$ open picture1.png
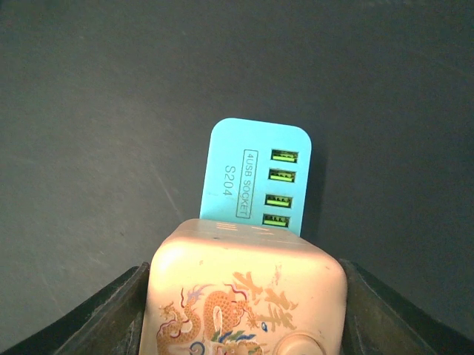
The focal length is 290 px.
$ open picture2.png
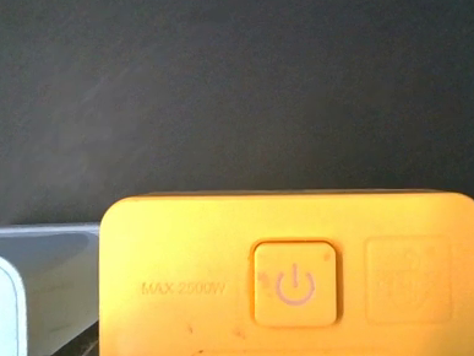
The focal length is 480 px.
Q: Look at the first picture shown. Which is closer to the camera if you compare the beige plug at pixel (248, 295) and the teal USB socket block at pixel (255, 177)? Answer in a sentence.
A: Looking at the beige plug at pixel (248, 295) and the teal USB socket block at pixel (255, 177), what sits nearer the lens is the beige plug.
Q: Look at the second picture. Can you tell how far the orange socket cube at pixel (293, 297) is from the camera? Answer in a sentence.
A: The orange socket cube at pixel (293, 297) sits 7.3 centimetres from the camera.
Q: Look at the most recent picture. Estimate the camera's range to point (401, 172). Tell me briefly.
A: Looking through the camera, point (401, 172) is about 15.2 centimetres away.
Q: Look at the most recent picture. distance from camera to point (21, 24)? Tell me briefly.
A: The distance from the camera to point (21, 24) is 16.7 centimetres.
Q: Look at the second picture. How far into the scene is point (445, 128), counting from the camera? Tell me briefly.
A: Along the camera's viewing axis, point (445, 128) is 15.0 centimetres out.
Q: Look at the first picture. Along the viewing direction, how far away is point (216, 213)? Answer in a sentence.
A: Judging by eye, point (216, 213) is 13.7 centimetres from the camera.
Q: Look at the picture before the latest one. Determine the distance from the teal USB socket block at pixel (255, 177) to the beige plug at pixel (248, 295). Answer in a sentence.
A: As the crow flies, the teal USB socket block at pixel (255, 177) to the beige plug at pixel (248, 295) is 6.9 centimetres.
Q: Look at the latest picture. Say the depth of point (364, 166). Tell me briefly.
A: Point (364, 166) is at a depth of 15.3 centimetres.
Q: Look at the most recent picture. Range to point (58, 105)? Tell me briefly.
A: The depth at point (58, 105) is 16.6 centimetres.
